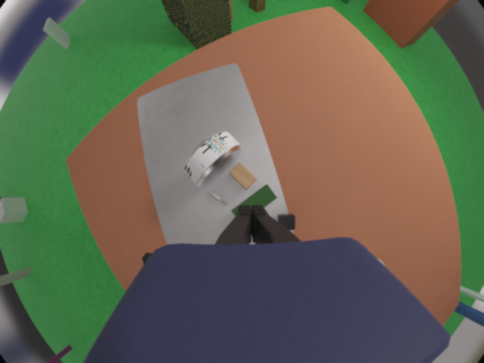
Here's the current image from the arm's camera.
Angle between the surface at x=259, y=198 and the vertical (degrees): 90
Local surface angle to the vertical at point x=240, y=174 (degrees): 90
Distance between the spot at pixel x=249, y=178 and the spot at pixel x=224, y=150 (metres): 0.068
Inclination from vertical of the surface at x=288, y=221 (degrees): 90
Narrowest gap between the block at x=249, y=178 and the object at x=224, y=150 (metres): 0.009
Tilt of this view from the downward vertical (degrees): 3
